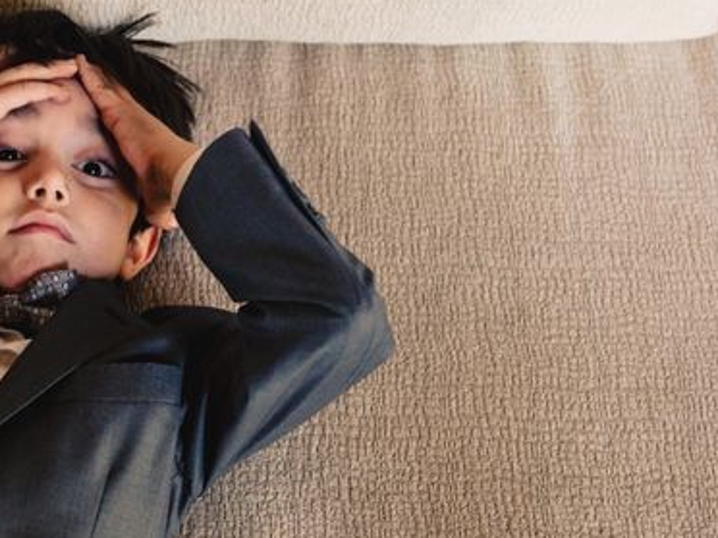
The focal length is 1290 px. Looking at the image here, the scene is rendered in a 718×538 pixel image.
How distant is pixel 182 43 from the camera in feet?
4.51

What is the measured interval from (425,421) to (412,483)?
61 millimetres

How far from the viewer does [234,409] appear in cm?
105

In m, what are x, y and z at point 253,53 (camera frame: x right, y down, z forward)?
(-0.11, -0.23, 1.39)

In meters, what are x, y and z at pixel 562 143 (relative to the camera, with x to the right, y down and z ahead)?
(0.21, -0.13, 1.37)

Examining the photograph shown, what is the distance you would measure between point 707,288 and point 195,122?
538 millimetres

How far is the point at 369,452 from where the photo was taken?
3.86 feet

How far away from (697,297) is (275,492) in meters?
0.46

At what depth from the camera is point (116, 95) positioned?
1.16 meters

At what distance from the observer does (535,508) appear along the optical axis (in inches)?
45.9

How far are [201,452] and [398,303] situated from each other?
0.26 meters

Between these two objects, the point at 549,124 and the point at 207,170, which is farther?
the point at 549,124

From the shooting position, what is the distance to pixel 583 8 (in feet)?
4.53

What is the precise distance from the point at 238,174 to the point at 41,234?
178 mm

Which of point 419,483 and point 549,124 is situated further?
point 549,124

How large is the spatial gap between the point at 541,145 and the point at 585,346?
0.77 feet

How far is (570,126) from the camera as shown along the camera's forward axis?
4.53ft

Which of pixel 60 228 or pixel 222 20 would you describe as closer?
pixel 60 228

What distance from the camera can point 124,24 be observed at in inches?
51.0

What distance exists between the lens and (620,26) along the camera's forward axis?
141 centimetres

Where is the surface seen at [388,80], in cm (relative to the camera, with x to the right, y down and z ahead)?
(3, -20, 138)
